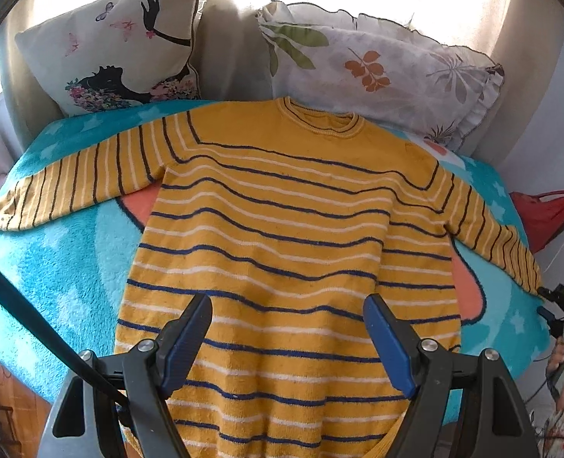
### How far away from the viewer does the point at column 396, row 107 sit (centimeters)?
35.8 centimeters.

### Distance of the point at column 356, row 194 relative to the point at column 138, row 286 (centimeters)?
26.5 centimeters.

### Is the point at column 463, row 294 further back in the scene than the point at column 454, row 394?
Yep.

### camera to the point at column 355, row 352 distance pls
(Unit: centimeters)
18.5 centimeters.

### Could you check if the point at column 138, row 286 is closer to the camera than 8 centimeters?
Nope.

### How much farther from the camera is the point at column 356, row 194 than the point at column 191, row 243 (centimeters)?
6.9 centimeters.

